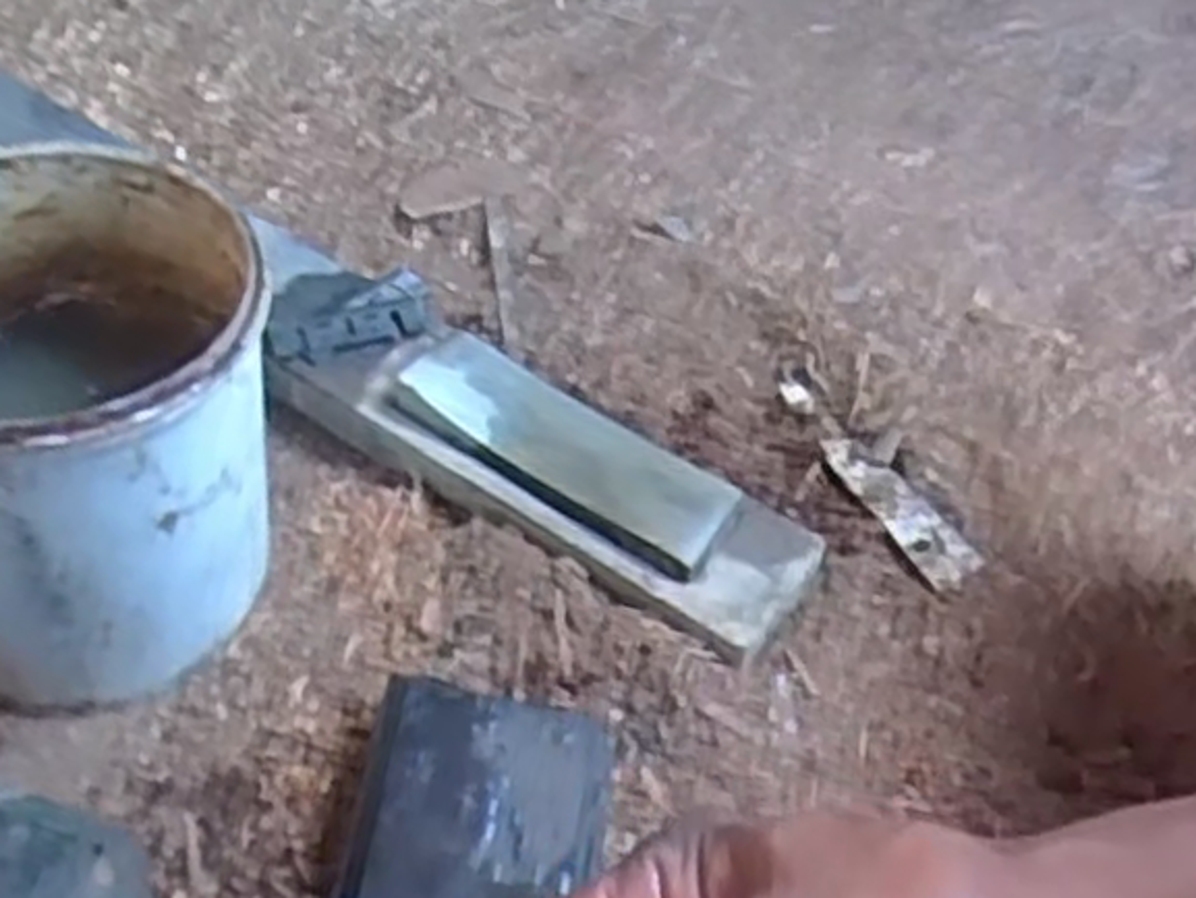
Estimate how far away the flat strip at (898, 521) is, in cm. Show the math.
Edge pixels: (823, 439), (960, 586)
Real size ≈ 10.1 cm
Size in the image = √((960 − 823)² + (586 − 439)²) = 201 px
Focal length ≈ 1450 px
Distance = focal length × real size ÷ size in the image = 1450 × 10.1 ÷ 201 = 72.9 cm
